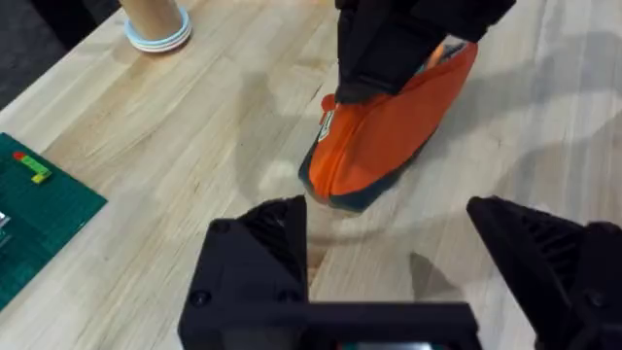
[INFO] the bag at x=390, y=136 observed depth (millimetres): 308
[INFO] point x=508, y=152 z-depth (millimetres): 378
[INFO] estimated depth of point x=572, y=196 (millimetres): 352
